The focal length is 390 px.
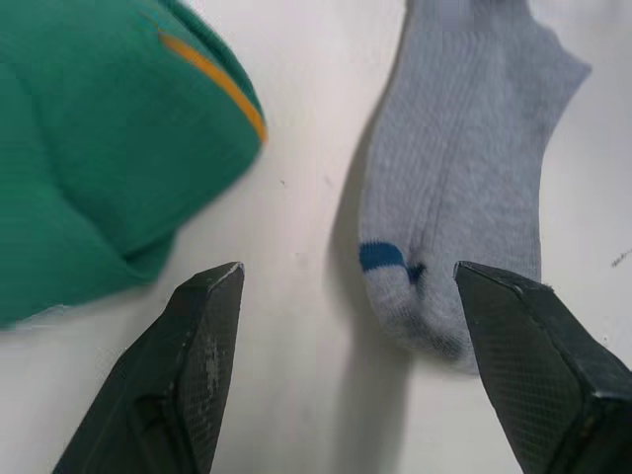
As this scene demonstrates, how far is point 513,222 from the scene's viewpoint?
13.9 cm

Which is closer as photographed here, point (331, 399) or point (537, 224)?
point (331, 399)

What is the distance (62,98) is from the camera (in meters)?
0.095

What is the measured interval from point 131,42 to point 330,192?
0.078 m

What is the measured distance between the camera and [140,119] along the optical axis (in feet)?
0.333

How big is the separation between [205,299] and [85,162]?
0.055m

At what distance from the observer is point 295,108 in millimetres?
158

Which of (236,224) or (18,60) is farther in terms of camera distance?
(236,224)

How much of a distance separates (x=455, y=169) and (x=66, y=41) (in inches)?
4.65

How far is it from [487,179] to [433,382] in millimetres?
75

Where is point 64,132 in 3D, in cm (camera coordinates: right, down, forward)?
(-6.3, -2.6, 9.6)

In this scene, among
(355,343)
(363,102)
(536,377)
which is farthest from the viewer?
(363,102)

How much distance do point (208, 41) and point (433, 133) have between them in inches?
3.39

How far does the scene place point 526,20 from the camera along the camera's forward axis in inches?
7.80

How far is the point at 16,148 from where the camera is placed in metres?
0.090

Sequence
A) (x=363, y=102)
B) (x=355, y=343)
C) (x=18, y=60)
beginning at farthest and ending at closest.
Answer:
(x=363, y=102) > (x=355, y=343) > (x=18, y=60)

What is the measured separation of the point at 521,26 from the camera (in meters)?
0.195

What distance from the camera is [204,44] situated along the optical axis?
0.123m

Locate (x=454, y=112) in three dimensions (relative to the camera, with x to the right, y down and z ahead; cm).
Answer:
(5.6, -5.0, 15.6)

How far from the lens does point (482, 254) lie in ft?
0.397

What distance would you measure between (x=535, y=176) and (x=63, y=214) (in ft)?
0.553

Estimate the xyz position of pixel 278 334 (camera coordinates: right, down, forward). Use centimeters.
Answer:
(-1.2, 3.1, 12.3)

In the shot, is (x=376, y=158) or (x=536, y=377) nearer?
(x=536, y=377)
